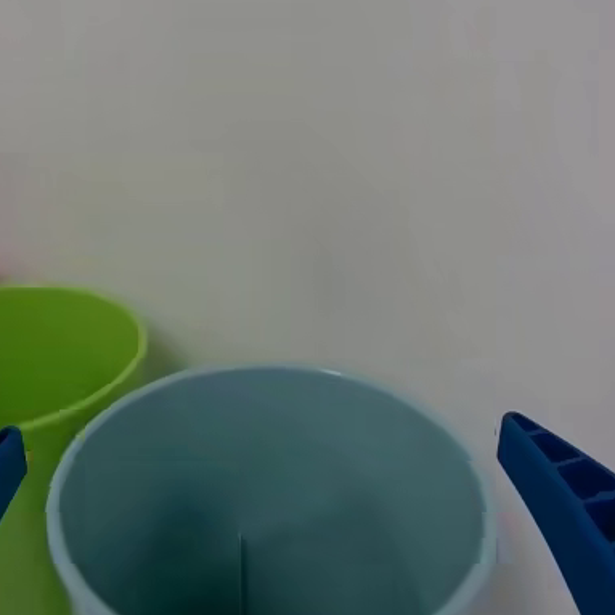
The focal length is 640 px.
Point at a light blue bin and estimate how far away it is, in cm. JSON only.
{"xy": [256, 567], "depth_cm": 34.6}
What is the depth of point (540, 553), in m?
0.302
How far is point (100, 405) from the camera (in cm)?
29.0
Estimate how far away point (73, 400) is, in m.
0.417
